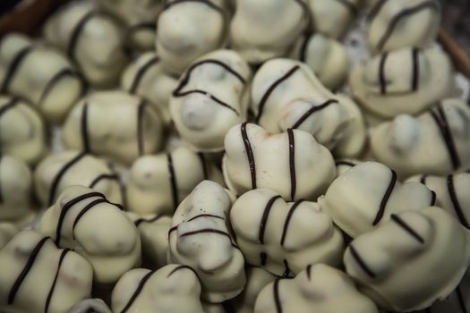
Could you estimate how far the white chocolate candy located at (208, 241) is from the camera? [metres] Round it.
~0.23 m
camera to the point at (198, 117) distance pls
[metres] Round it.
~0.25 m
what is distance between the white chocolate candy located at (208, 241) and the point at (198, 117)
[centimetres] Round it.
~4 cm
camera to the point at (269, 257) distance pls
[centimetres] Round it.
~24 cm
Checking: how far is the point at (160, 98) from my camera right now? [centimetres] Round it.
~29 cm
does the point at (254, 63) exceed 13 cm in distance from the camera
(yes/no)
Yes
